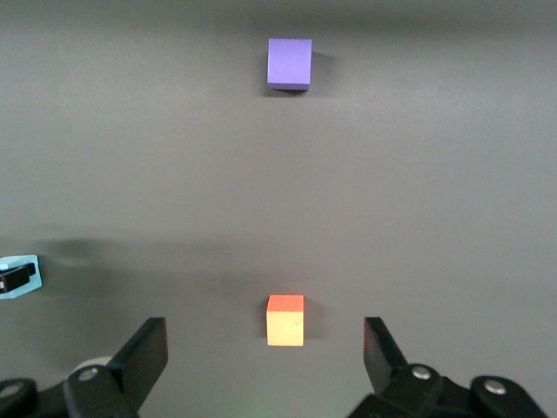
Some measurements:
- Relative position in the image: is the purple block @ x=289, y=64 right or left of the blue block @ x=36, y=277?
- Right
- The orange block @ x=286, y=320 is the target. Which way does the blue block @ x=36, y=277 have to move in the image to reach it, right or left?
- Right
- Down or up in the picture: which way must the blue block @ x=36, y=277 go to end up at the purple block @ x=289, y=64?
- Up
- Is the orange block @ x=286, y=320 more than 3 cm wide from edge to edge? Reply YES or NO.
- YES
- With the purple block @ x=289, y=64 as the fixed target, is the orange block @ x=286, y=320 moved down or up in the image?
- Up
